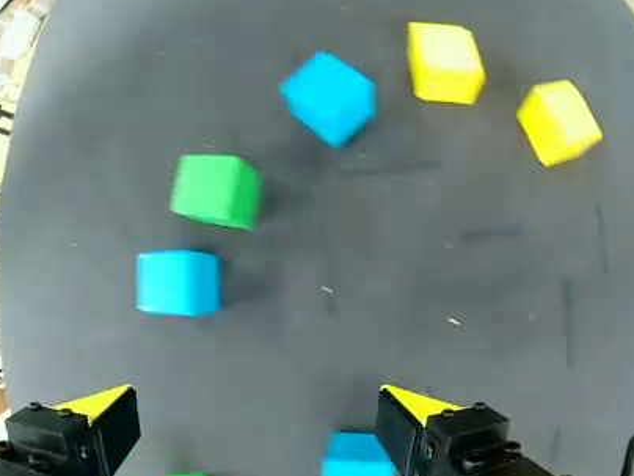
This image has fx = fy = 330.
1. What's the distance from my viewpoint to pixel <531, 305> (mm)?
138
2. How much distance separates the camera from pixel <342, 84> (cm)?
14.1
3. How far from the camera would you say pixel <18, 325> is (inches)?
8.1
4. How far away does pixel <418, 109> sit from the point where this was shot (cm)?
16.2
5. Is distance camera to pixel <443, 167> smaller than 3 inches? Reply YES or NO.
NO
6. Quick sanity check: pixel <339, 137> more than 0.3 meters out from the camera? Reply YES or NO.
NO
